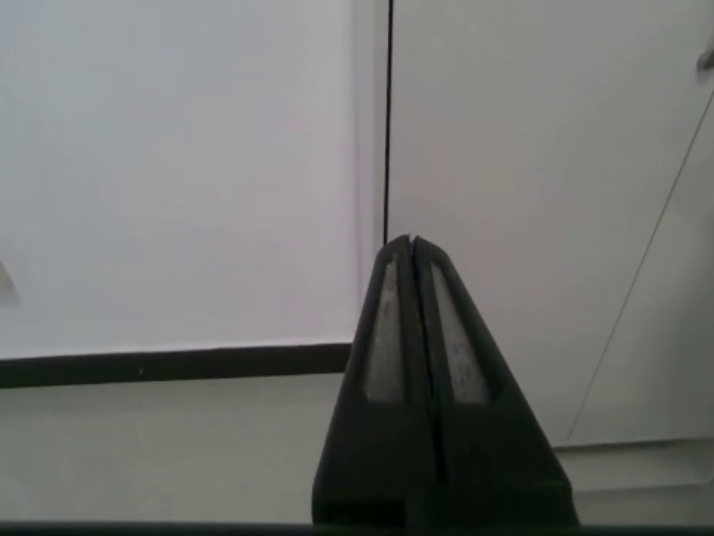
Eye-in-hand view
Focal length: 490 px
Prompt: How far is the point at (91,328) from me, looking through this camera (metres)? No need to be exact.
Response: 0.86 m

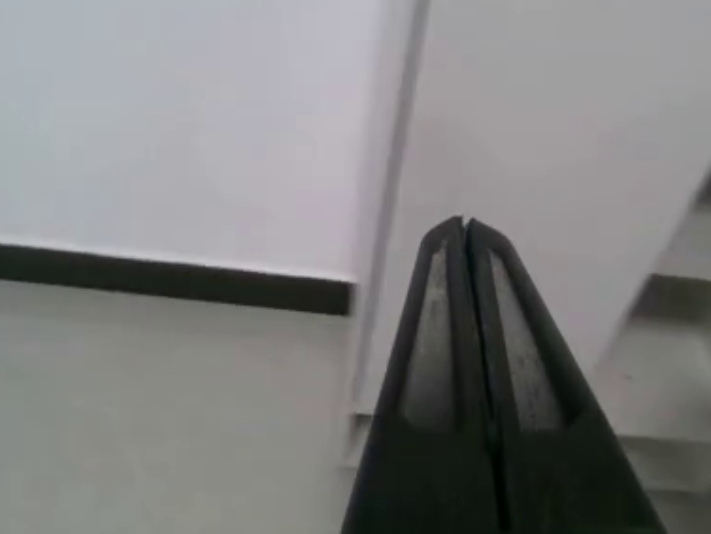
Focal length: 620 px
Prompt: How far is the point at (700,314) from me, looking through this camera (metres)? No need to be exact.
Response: 0.89 m

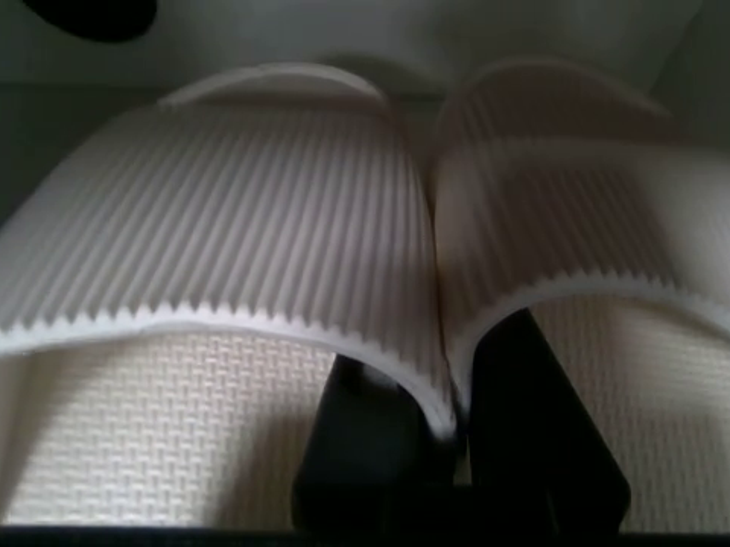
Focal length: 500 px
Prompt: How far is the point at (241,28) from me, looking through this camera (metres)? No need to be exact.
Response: 0.21 m

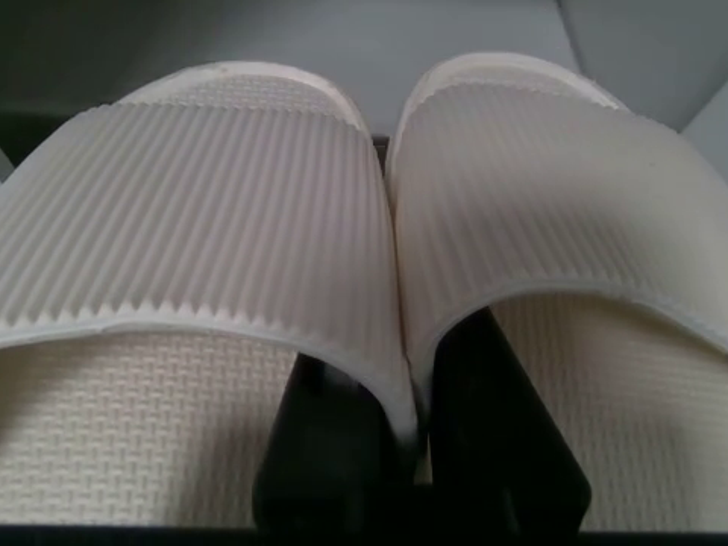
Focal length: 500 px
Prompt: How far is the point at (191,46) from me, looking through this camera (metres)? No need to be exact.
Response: 0.28 m

